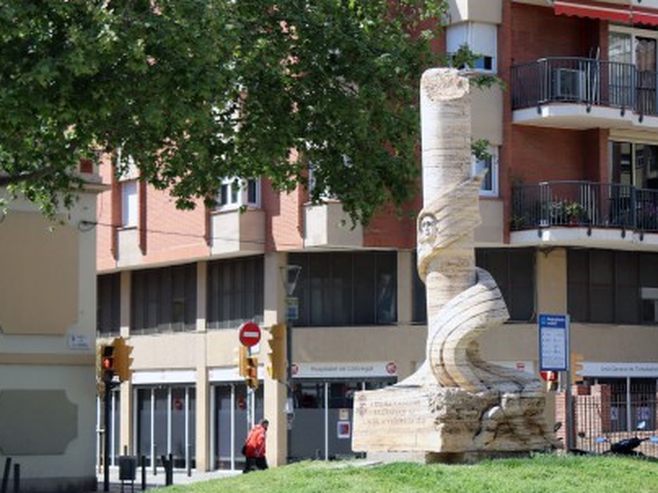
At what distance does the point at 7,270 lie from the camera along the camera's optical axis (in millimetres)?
35148

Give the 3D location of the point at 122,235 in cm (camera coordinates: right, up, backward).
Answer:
(-625, 34, -5236)

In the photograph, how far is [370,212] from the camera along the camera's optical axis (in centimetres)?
2966

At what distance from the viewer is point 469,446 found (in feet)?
61.4

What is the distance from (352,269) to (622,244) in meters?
7.11

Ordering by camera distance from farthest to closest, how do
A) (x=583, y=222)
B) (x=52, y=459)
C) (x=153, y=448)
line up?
(x=153, y=448), (x=583, y=222), (x=52, y=459)

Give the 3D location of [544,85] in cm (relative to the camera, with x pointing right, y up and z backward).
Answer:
(547, 409, -4371)

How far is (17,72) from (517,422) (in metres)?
9.97

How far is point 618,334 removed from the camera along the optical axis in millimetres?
45241

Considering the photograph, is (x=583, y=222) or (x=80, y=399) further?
(x=583, y=222)

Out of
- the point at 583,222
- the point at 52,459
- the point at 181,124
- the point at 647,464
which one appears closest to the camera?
the point at 647,464

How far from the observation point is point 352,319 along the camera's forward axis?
45684 millimetres

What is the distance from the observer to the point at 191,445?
165 ft

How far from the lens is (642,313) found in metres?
45.9

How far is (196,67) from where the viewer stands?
25519mm

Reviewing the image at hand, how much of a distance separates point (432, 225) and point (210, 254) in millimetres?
28240

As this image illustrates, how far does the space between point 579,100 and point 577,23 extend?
8.93 ft

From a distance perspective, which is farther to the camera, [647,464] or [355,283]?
[355,283]

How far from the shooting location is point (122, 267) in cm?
5215

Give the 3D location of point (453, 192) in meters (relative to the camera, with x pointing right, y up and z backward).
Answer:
(1.44, 0.62, -19.90)

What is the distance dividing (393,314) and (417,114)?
16.3m

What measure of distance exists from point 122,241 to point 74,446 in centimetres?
1697

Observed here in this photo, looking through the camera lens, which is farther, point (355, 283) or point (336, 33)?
point (355, 283)
